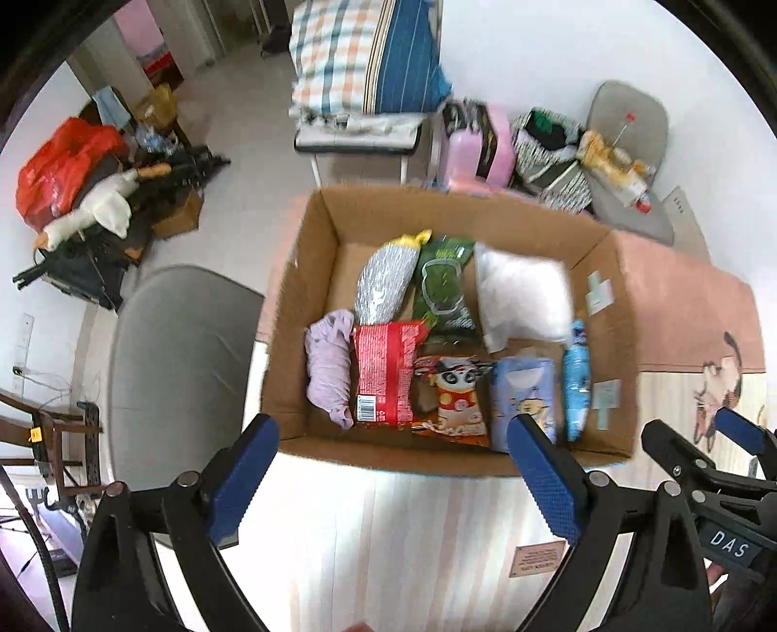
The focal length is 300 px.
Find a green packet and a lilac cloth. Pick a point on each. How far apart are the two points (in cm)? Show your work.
Green packet: at (443, 257), depth ≈ 31.6 cm
Lilac cloth: at (328, 339), depth ≈ 28.5 cm
Offset across the image ≈ 14.8 cm
Depth offset = 31.6 − 28.5 = 3.1 cm
Total distance = √(offset across the image² + depth offset²) = √(14.8² + 3.1²) = 15.1 cm
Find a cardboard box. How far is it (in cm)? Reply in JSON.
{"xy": [182, 218], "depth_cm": 118.1}
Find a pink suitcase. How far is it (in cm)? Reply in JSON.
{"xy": [476, 148], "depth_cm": 76.0}
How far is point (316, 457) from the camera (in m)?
0.20
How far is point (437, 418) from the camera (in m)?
0.28
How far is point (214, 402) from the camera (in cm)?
33.6
